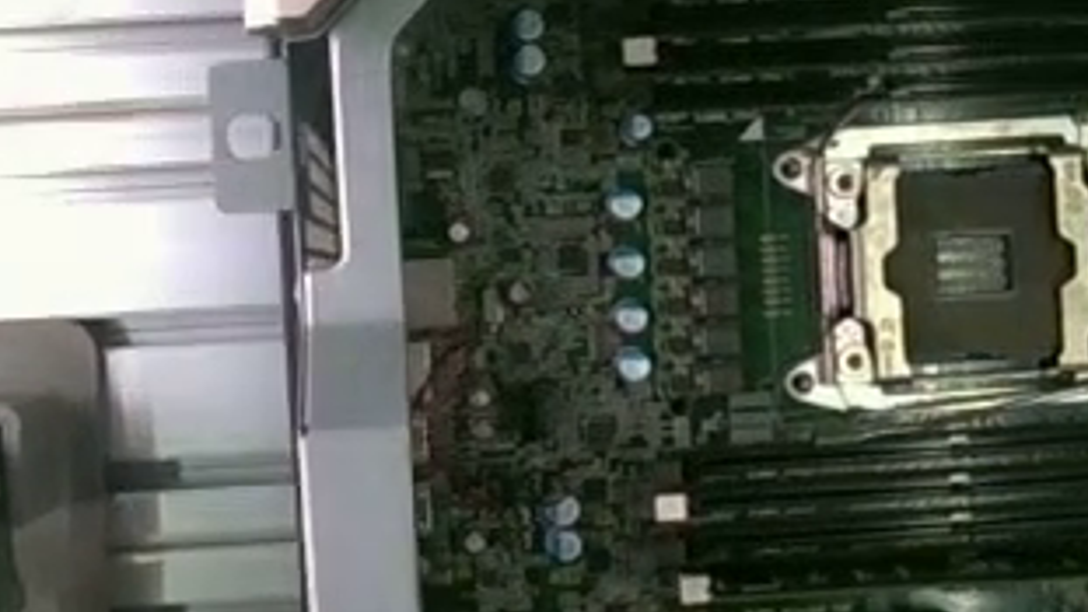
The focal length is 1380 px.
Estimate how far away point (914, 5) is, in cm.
35.6
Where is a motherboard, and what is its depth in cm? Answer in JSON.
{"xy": [946, 326], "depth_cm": 35.9}
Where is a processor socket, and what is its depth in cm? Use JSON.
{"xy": [970, 232], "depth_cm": 35.9}
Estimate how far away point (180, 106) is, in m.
0.372
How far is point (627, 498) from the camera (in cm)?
36.0
